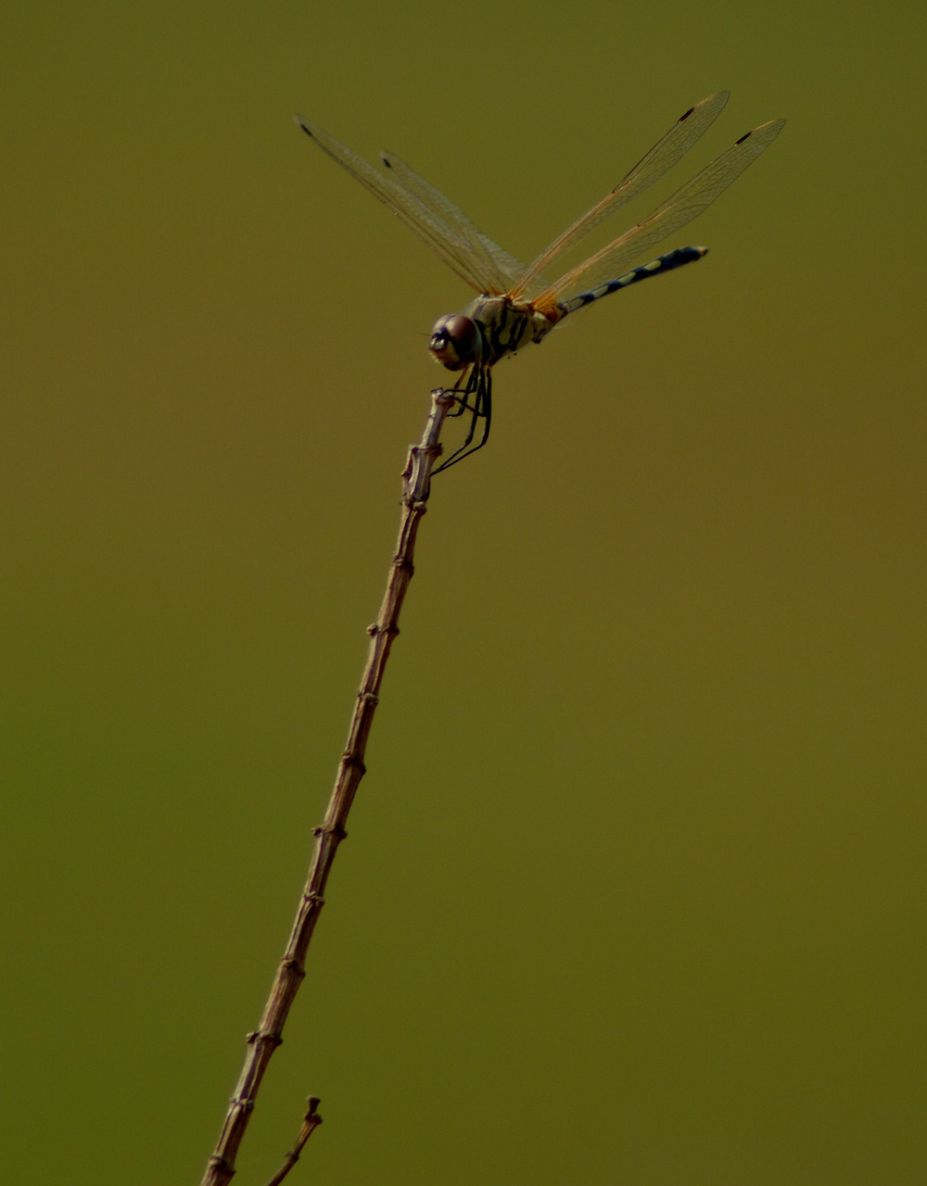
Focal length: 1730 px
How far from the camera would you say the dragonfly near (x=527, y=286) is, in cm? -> Roughly 18.3 centimeters from the viewpoint.
